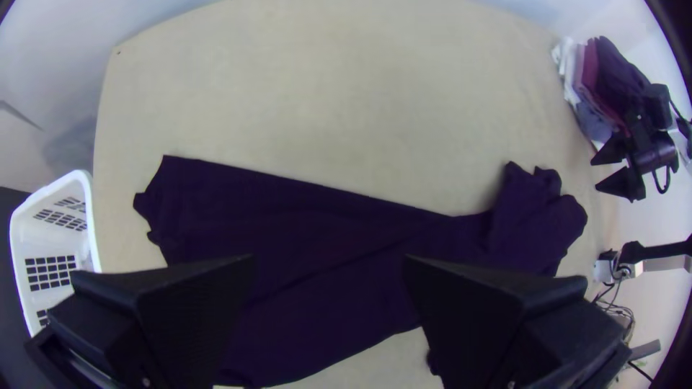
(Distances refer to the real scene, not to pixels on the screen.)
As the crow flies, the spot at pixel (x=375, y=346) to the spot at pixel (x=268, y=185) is 0.221 m.
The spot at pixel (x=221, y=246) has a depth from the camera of 0.213 m.
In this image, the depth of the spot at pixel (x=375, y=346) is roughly 0.250 m.
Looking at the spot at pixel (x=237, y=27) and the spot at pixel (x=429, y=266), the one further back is the spot at pixel (x=237, y=27).
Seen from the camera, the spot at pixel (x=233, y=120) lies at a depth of 0.266 m.
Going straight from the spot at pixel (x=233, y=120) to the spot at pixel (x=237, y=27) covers 0.164 m.
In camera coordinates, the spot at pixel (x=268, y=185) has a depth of 0.256 m.
